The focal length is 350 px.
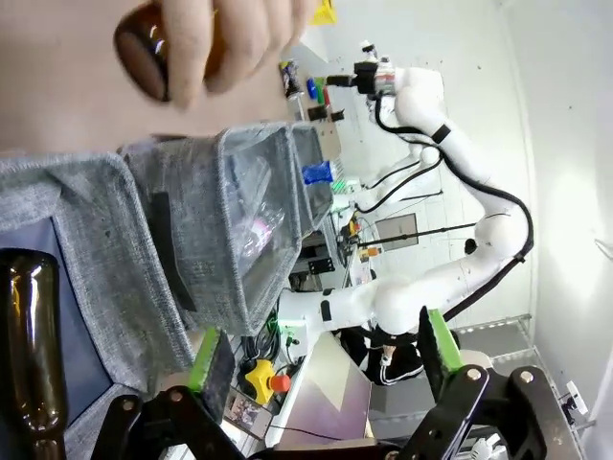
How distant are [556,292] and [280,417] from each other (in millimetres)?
3209

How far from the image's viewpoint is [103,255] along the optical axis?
271 millimetres

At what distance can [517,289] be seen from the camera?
347.1 centimetres

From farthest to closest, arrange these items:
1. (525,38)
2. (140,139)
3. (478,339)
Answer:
(478,339), (525,38), (140,139)

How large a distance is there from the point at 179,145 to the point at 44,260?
0.571 feet

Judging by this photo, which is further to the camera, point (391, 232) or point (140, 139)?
point (391, 232)

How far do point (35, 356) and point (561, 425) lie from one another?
25.4 cm

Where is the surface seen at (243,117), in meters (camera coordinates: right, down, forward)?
(-0.125, -0.232, 0.648)

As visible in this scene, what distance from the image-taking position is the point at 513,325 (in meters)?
3.64

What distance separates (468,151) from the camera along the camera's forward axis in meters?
0.71

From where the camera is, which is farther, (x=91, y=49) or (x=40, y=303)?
(x=91, y=49)

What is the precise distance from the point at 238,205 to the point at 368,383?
3.546ft

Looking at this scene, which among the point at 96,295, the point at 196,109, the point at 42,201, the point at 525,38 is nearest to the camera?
the point at 42,201

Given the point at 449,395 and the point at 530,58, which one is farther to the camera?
the point at 530,58

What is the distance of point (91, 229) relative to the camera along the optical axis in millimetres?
263

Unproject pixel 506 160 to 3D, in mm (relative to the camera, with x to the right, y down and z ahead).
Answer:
(2023, -762, 3080)

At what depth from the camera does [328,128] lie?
2.41m

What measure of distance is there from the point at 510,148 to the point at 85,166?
3684 millimetres

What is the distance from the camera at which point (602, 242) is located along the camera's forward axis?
1873mm

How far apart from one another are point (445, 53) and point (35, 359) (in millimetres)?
3668

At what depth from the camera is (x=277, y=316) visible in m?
0.91

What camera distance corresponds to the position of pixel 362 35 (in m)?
3.06

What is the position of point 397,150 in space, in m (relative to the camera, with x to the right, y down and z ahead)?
(0.906, -0.853, 3.361)
